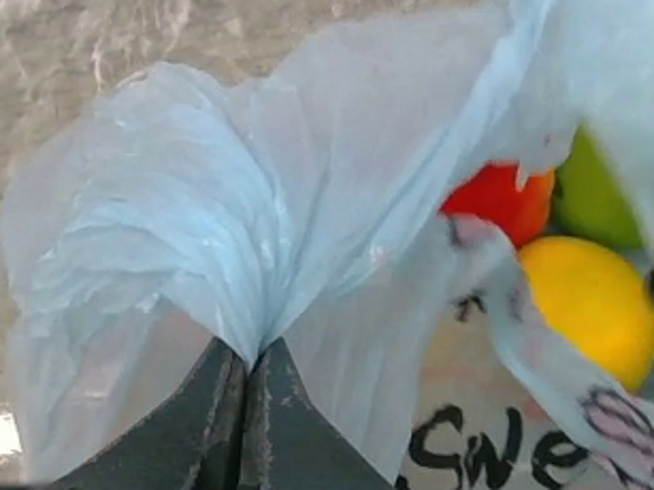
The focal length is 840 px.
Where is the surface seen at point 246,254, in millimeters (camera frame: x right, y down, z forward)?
(-14, 2, 143)

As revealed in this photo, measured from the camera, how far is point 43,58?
1.319 ft

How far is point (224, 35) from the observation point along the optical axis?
16.50 inches

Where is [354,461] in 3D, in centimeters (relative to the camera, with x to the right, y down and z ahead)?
(0.3, 2.3, 8.9)

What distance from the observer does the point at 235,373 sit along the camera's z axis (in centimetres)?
12.1

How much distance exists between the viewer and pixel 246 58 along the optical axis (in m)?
0.416

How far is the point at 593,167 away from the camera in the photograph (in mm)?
333

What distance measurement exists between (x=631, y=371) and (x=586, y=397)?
0.257ft

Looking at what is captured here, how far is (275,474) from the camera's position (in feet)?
0.275

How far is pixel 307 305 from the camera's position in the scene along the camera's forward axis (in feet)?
0.480

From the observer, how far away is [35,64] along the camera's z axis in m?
0.401

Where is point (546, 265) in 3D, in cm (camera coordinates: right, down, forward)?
(8.9, 0.8, 34.2)

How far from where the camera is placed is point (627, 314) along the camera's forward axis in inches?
13.08
